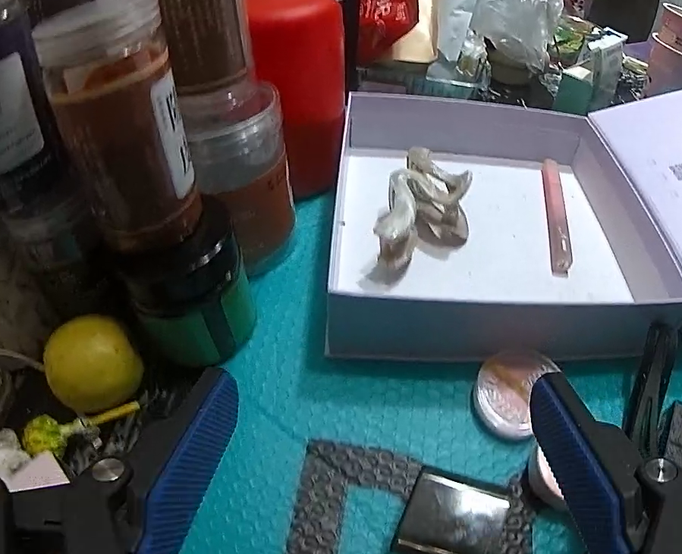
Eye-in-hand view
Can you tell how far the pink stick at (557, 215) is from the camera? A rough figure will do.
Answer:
34 cm
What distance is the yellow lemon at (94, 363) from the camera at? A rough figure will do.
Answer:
22 cm
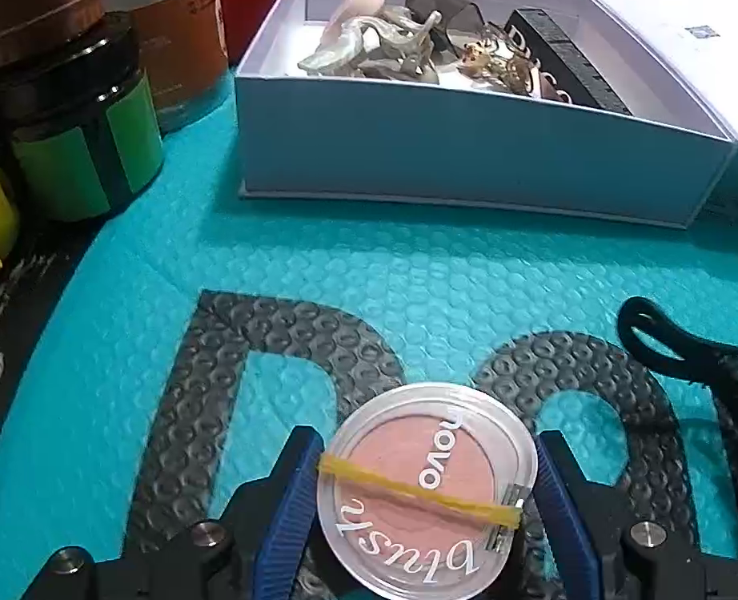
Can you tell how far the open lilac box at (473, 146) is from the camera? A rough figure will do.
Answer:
19 cm
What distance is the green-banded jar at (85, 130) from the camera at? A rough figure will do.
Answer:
17 cm
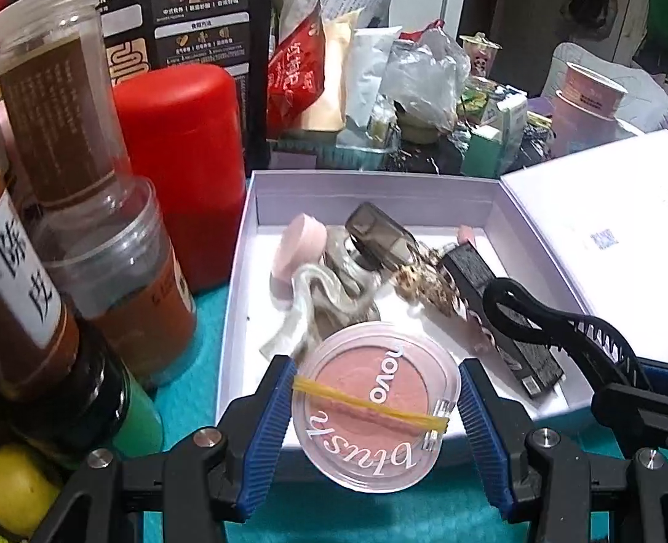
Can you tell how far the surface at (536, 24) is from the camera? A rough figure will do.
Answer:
213 cm
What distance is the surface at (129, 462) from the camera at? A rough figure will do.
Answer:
7 cm
